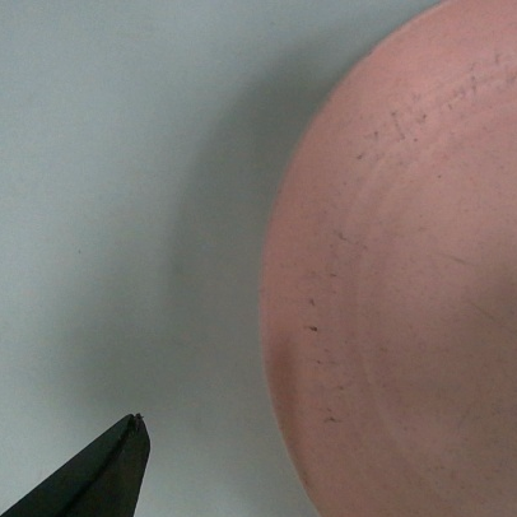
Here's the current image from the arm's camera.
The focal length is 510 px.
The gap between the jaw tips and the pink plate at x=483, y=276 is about 8.8 centimeters.
